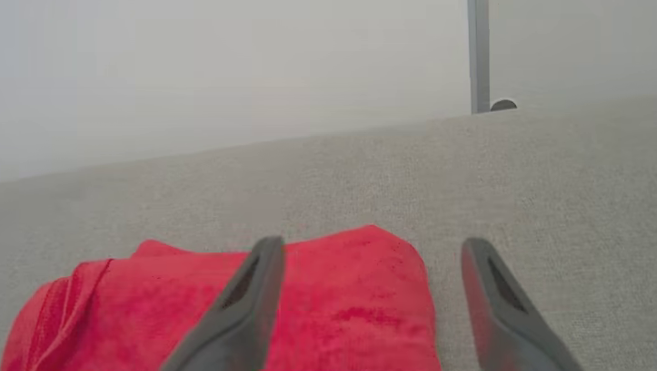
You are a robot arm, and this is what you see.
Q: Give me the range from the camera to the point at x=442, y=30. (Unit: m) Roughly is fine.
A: about 0.61 meters
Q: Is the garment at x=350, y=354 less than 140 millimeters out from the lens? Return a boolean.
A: false
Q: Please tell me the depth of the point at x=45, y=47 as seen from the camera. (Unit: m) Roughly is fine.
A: about 0.70 meters
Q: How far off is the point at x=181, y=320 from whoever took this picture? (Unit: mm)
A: about 231 millimeters
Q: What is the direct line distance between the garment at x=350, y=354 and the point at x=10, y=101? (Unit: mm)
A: about 782 millimeters
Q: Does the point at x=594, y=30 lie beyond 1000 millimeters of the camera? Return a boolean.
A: false
